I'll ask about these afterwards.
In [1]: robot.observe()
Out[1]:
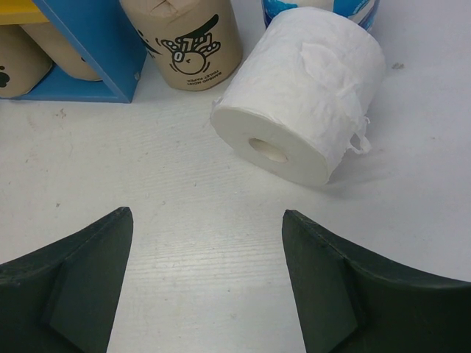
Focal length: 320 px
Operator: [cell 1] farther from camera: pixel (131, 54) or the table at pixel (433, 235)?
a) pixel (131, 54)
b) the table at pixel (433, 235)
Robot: a) pixel (131, 54)
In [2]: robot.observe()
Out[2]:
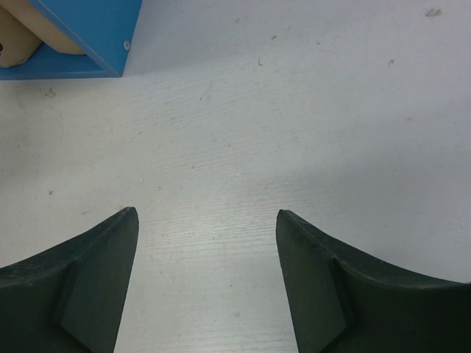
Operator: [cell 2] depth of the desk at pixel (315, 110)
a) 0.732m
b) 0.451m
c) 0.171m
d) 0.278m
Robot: d) 0.278m
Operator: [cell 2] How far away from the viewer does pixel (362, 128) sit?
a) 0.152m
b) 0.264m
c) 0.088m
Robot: b) 0.264m
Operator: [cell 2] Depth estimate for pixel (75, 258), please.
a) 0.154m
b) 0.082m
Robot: b) 0.082m
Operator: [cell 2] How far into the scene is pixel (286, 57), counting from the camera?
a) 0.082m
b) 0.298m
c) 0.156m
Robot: b) 0.298m
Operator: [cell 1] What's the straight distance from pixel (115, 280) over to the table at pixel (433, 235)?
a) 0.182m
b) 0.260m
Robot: b) 0.260m
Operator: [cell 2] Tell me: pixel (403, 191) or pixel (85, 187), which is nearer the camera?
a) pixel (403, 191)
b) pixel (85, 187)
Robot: a) pixel (403, 191)
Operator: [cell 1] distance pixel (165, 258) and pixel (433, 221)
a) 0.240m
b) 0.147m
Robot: a) 0.240m
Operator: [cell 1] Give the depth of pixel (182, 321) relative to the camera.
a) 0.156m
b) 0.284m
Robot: b) 0.284m
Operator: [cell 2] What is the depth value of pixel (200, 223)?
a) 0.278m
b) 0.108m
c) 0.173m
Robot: a) 0.278m
